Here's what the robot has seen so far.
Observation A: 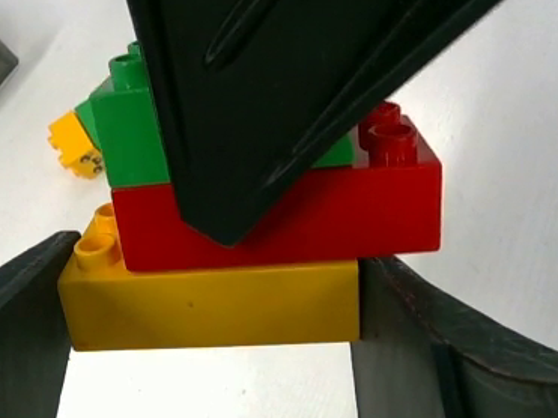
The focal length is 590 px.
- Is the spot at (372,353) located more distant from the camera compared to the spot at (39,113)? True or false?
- false
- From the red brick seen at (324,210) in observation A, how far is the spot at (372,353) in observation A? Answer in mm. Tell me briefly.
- Straight line: 30 mm.
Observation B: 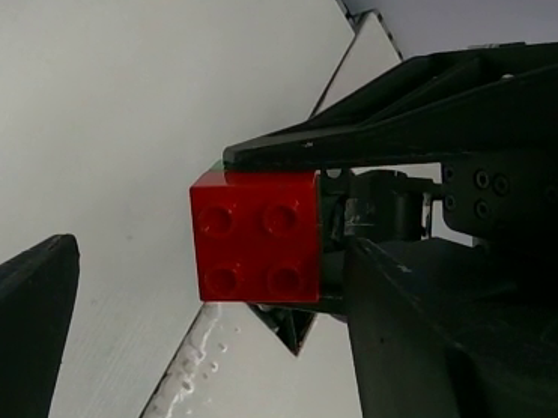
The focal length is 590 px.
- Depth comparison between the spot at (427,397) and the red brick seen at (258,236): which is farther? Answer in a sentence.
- The more distant is the red brick seen at (258,236).
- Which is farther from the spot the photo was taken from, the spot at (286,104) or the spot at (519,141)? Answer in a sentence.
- The spot at (286,104) is further.
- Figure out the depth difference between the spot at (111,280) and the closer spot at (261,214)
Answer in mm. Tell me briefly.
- About 275 mm further away.
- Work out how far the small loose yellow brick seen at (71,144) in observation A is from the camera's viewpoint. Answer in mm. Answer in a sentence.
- It's 348 mm away.
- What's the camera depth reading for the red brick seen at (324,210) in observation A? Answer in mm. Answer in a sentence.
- I'd say 113 mm.
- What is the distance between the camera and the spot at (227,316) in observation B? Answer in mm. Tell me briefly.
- Estimated at 511 mm.
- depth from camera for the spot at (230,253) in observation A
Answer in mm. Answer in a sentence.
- Its depth is about 117 mm.
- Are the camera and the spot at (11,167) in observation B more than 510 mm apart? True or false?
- false
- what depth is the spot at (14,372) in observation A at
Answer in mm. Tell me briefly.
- Somewhere near 102 mm.
